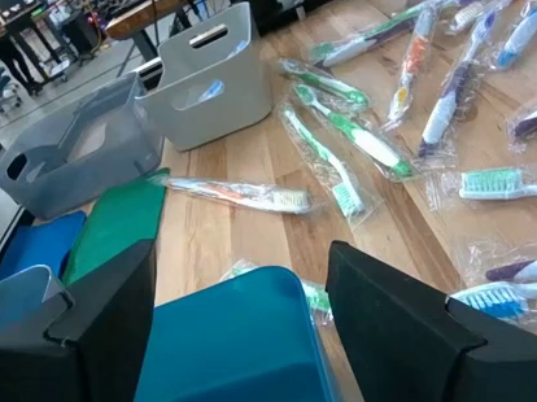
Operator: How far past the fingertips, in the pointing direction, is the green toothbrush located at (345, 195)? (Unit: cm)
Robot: 19.3 centimetres
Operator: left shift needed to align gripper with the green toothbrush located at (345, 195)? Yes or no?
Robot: no
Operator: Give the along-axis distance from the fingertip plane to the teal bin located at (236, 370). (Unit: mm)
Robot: 90 millimetres
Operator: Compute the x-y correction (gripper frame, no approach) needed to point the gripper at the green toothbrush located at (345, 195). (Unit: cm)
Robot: right: 8.9 centimetres, down: 5.0 centimetres
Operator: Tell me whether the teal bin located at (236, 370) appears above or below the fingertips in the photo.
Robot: below
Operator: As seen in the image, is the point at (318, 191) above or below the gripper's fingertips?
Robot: above
